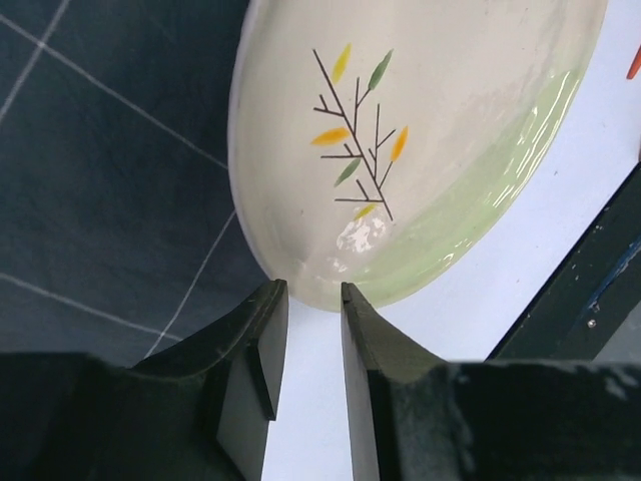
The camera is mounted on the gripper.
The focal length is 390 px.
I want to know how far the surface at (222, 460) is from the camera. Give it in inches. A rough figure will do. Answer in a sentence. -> From the lens, the surface at (222, 460) is about 3 in away.
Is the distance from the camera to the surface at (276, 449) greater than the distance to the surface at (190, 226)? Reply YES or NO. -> YES.
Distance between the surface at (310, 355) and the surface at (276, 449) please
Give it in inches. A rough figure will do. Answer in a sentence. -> distance from the surface at (310, 355) to the surface at (276, 449) is roughly 3 in
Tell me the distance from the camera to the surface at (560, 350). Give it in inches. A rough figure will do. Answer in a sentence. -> The surface at (560, 350) is at a depth of 14 in.
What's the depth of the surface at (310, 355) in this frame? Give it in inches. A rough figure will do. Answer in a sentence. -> The range from the camera to the surface at (310, 355) is 10 in.
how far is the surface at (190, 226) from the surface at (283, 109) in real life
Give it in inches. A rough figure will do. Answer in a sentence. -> Going straight from the surface at (283, 109) to the surface at (190, 226) covers 3 in.
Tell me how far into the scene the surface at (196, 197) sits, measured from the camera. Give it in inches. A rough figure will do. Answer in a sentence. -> The surface at (196, 197) has a depth from the camera of 7 in.
